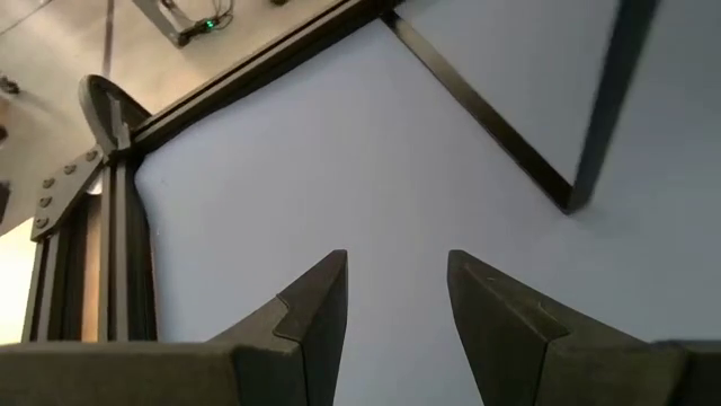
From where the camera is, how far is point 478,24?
0.235m

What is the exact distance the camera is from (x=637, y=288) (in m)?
0.136

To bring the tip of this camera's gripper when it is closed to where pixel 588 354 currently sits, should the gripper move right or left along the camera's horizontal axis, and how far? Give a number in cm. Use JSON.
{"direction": "right", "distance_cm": 2.0}

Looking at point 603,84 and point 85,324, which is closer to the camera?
point 603,84

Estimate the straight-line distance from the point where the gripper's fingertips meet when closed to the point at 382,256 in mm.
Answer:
69

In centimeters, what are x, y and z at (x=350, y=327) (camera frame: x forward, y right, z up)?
(16.6, -0.6, -5.5)

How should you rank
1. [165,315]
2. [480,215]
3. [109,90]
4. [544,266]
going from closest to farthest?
1. [544,266]
2. [480,215]
3. [165,315]
4. [109,90]

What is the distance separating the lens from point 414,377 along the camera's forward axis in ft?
0.482

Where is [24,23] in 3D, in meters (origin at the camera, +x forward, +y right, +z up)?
(3.756, -3.515, 1.898)

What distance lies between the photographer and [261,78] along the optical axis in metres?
0.277

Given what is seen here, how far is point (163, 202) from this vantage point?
25.2 cm

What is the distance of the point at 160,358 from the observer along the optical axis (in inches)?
1.38

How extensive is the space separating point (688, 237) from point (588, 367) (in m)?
0.132

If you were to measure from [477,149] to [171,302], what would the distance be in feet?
0.623

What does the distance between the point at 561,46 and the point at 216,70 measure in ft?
7.221

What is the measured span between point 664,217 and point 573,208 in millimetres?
32

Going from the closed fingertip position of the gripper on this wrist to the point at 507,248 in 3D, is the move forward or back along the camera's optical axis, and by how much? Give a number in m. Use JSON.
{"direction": "forward", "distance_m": 0.050}

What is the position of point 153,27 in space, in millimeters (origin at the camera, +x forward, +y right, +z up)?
(2703, -1570, 1337)

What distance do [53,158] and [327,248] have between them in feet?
9.243

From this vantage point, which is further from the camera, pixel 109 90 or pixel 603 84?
pixel 109 90

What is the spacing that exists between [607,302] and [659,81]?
0.115m

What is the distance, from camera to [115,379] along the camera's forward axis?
36 millimetres

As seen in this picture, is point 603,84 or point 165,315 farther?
point 165,315

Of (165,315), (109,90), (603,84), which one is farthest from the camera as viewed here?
(109,90)

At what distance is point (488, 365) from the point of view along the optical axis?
0.079 m

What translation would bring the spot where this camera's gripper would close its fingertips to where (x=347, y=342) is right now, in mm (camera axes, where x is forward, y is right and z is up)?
(54, -17, -42)

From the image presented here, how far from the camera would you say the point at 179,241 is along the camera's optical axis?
229 millimetres
